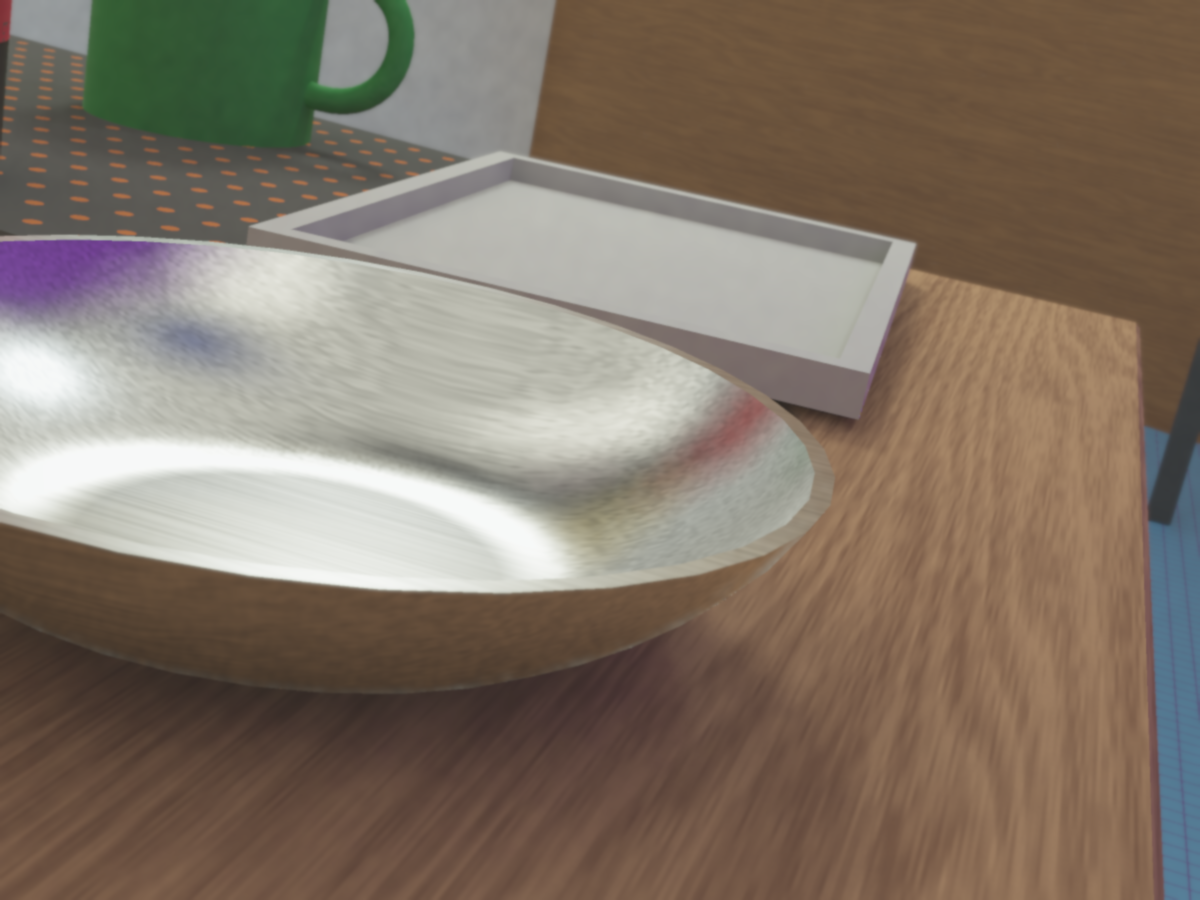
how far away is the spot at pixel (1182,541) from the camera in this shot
119.8 inches
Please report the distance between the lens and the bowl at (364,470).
11.4 inches
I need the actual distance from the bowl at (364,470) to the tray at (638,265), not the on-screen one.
9.0 inches
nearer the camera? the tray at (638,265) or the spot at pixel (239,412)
the spot at pixel (239,412)
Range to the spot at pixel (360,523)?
10.4 inches
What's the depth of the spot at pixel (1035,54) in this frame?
153.7 inches
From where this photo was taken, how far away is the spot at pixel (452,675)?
7.6 inches
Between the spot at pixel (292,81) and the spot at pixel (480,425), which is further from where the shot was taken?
the spot at pixel (292,81)
